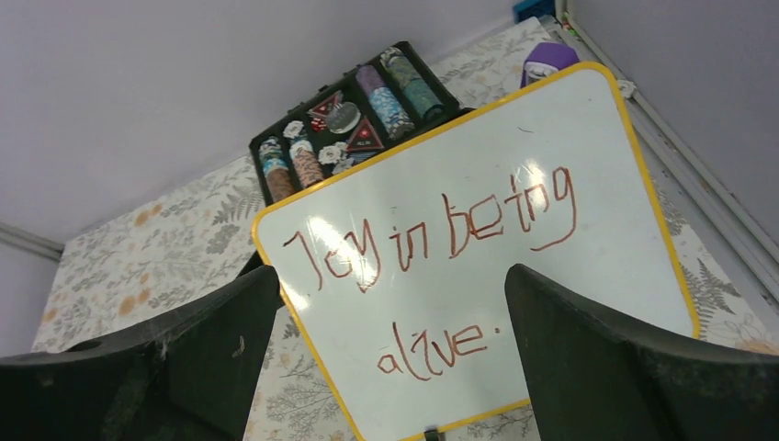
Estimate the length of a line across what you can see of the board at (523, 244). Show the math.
Real span ≈ 34.3 cm
Edges: (302, 332), (653, 194)
Span in the image = √((653 − 302)² + (332 − 194)²) = 377 px
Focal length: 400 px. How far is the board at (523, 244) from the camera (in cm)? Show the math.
Distance from the camera = focal length × real span ÷ span in the image = 400 × 34.3 ÷ 377 = 36.4 cm
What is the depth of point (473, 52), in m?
0.69
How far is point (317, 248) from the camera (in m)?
0.38
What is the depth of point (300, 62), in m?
0.69
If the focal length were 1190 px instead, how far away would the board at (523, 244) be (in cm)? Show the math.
Distance from the camera = focal length × real span ÷ span in the image = 1190 × 34.3 ÷ 377 = 108.3 cm
